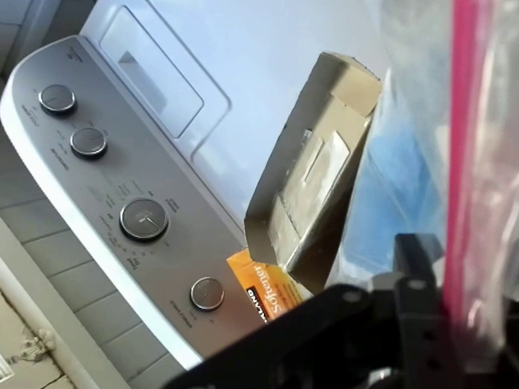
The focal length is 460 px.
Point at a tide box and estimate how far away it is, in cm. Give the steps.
Position in the image: (298, 201)
Endpoints: (279, 267), (349, 57)
Apparent size = sqrt((349 - 279)**2 + (267 - 57)**2) = 221 px
Physical size ~ 24.1 cm
Distance = focal length * physical size / apparent size = 460 * 24.1 / 221 = 50.2 cm
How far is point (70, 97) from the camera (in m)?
0.734
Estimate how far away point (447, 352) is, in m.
0.092
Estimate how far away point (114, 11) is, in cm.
77.6
